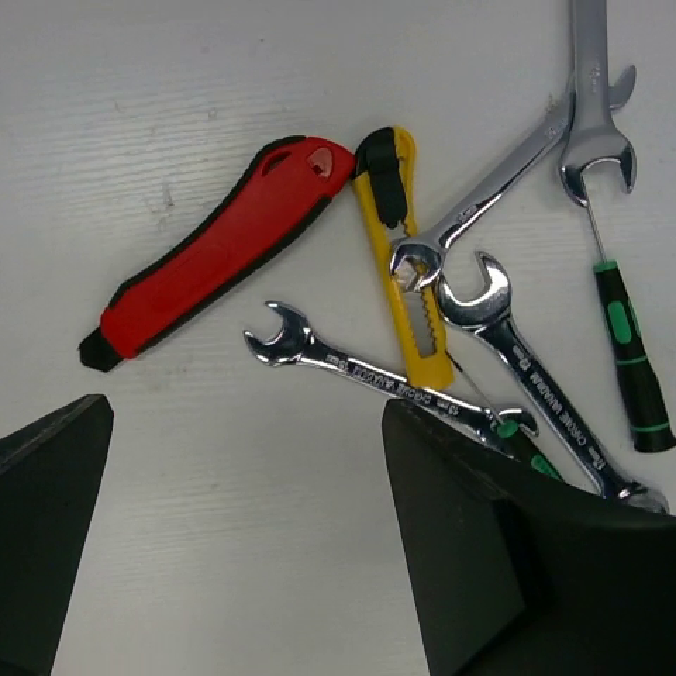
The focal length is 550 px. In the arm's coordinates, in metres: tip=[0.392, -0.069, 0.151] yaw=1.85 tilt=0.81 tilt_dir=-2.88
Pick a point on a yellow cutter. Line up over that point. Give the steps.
Yellow cutter: at (385, 155)
Where the gripper would land: (249, 363)
Offset right in the picture ≈ 0.061 m
Offset up in the picture ≈ 0.098 m
Picture right, in the arm's axes = (cos(yaw), sin(yaw)) = (cos(1.85), sin(1.85)) = (-0.276, 0.961)
Picture up, in the arm's axes = (-sin(yaw), cos(yaw)) = (-0.961, -0.276)
Move = offset right · picture right + offset up · picture up = 0.061 · (-0.276, 0.961) + 0.098 · (-0.961, -0.276) = (-0.111, 0.032) m
Target = tip + move = (0.392, -0.069) + (-0.111, 0.032) = (0.281, -0.037) m
Distance to move = √((-0.111)² + 0.032²) = 0.116 m
Lined up before the move (within 0.02 m)? 0.116 ≥ 0.02, so no
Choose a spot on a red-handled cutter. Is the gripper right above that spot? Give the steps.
Red-handled cutter: at (296, 172)
Where the gripper would land: (249, 363)
Offset right in the picture ≈ 0.020 m
Offset up in the picture ≈ 0.088 m
Picture right, in the arm's axes = (cos(yaw), sin(yaw)) = (cos(1.85), sin(1.85)) = (-0.276, 0.961)
Picture up, in the arm's axes = (-sin(yaw), cos(yaw)) = (-0.961, -0.276)
Move = offset right · picture right + offset up · picture up = 0.020 · (-0.276, 0.961) + 0.088 · (-0.961, -0.276) = (-0.090, -0.005) m
Target = tip + move = (0.392, -0.069) + (-0.090, -0.005) = (0.302, -0.074) m
Distance to move = √((-0.090)² + (-0.005)²) = 0.090 m
Lined up (within 0.02 m)? 0.090 ≥ 0.02, so no
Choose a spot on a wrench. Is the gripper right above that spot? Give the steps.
Wrench: at (485, 316)
Where the gripper would land: (249, 363)
Offset right in the picture ≈ 0.115 m
Offset up in the picture ≈ 0.024 m
Picture right, in the arm's axes = (cos(yaw), sin(yaw)) = (cos(1.85), sin(1.85)) = (-0.276, 0.961)
Picture up, in the arm's axes = (-sin(yaw), cos(yaw)) = (-0.961, -0.276)
Move = offset right · picture right + offset up · picture up = 0.115 · (-0.276, 0.961) + 0.024 · (-0.961, -0.276) = (-0.055, 0.104) m
Target = tip + move = (0.392, -0.069) + (-0.055, 0.104) = (0.337, 0.035) m
Distance to move = √((-0.055)² + 0.104²) = 0.118 m
Lined up (within 0.02 m)? 0.118 ≥ 0.02, so no
